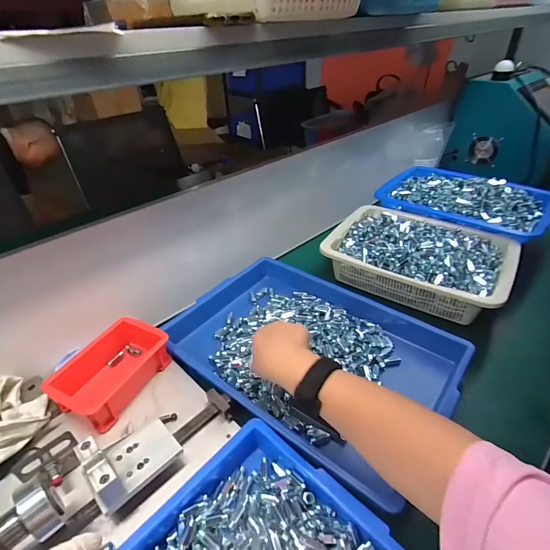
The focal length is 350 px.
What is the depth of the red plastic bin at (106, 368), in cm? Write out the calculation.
Edges: (69, 412), (155, 327)
True size ≈ 17.7 cm
Apparent size = √((155 − 69)² + (412 − 327)²) = 121 px
Distance from the camera = focal length × true size ÷ apparent size = 350 × 17.7 ÷ 121 = 51.2 cm
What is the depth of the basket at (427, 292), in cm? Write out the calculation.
Edges: (332, 231), (511, 291)
True size ≈ 38.1 cm
Apparent size = √((511 − 332)² + (291 − 231)²) = 189 px
Distance from the camera = focal length × true size ÷ apparent size = 350 × 38.1 ÷ 189 = 70.6 cm
